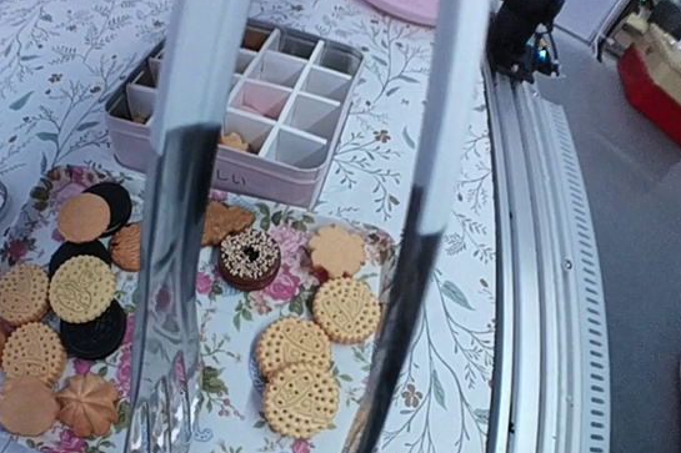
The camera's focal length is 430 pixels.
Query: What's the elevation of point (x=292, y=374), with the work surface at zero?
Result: 2.6 cm
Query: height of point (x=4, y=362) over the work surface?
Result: 1.5 cm
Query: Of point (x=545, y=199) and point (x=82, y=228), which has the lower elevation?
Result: Point (x=545, y=199)
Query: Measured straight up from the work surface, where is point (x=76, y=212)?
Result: 2.4 cm
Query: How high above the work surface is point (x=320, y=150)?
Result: 4.5 cm
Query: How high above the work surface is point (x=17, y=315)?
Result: 1.6 cm
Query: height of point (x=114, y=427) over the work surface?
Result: 0.0 cm
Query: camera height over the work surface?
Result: 27.6 cm
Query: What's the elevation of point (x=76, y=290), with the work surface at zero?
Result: 2.5 cm
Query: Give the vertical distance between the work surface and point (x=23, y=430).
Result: 1.5 cm
